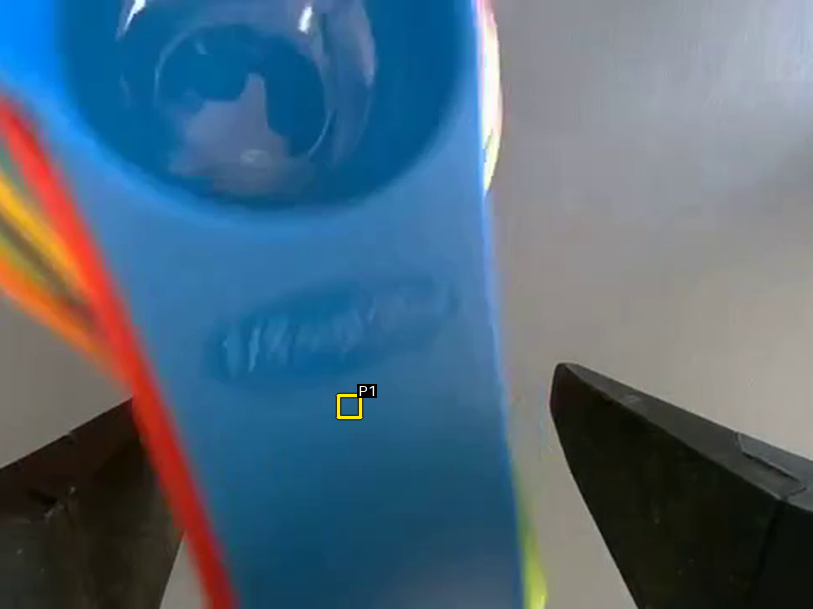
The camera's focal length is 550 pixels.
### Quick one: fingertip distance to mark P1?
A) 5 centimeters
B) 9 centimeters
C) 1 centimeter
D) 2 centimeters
A

